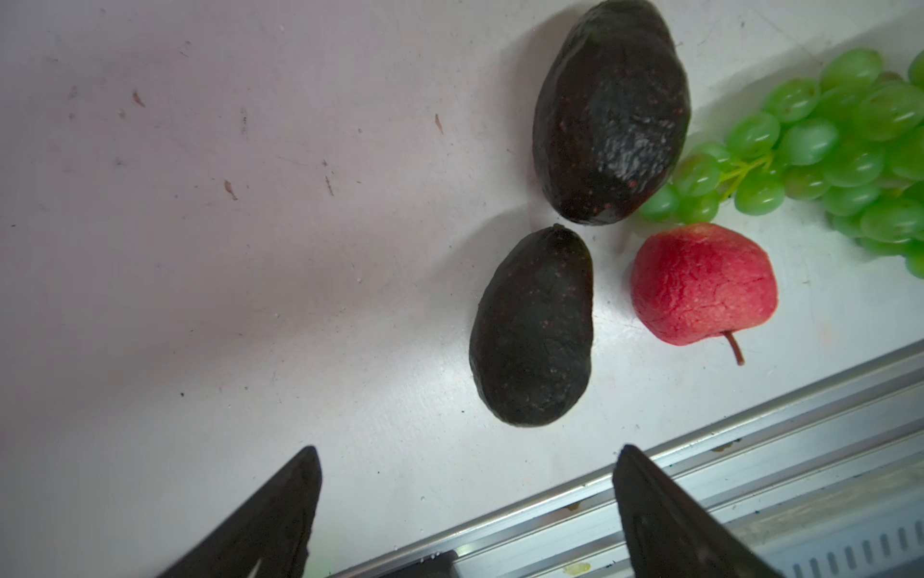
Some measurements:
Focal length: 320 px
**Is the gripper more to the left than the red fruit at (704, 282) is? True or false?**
true

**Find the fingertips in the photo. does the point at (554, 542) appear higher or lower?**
lower

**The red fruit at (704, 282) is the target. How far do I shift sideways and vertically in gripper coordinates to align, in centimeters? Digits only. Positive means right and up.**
10.1, 2.9

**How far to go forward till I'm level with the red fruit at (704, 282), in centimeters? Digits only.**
5.7

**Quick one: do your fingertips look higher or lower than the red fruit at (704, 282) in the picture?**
lower

